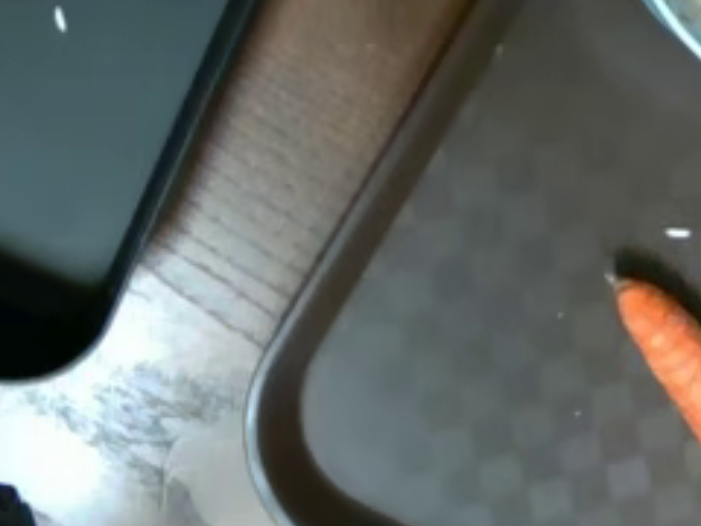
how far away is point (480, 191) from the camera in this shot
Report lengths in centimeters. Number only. 27.0
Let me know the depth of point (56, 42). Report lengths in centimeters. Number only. 26.2
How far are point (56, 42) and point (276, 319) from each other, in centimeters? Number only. 9.8
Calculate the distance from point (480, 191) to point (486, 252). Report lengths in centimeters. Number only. 1.8
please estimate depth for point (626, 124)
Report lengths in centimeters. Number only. 26.6
